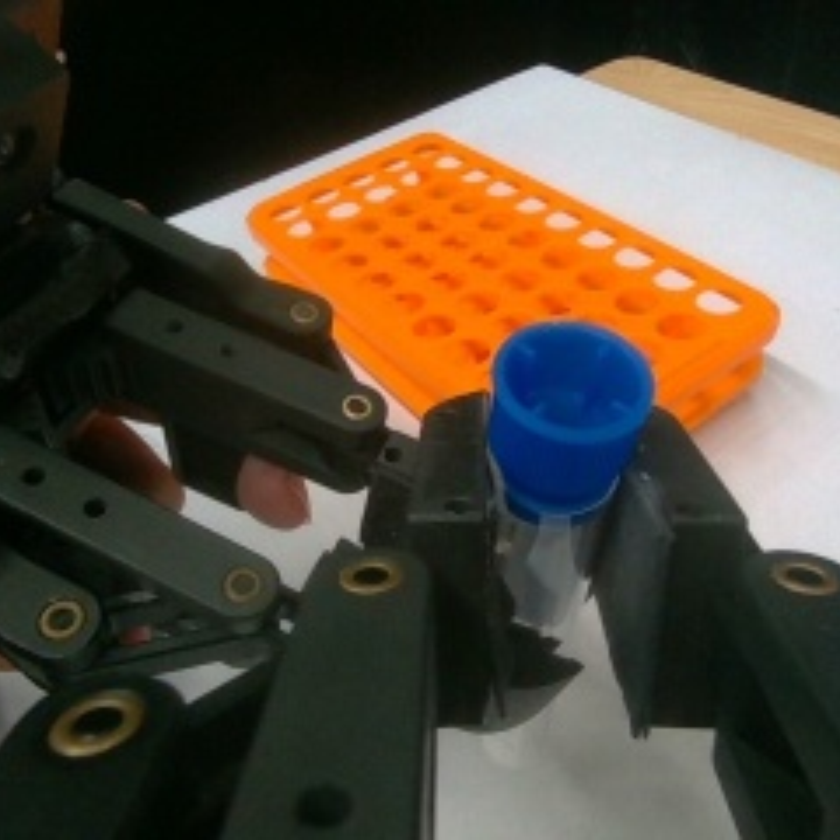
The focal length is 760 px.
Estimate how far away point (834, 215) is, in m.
0.408
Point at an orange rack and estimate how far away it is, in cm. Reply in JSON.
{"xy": [449, 253], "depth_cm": 34.4}
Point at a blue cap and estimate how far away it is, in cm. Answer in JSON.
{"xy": [575, 379], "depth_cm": 9.1}
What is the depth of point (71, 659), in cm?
9.6
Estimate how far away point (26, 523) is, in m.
0.106
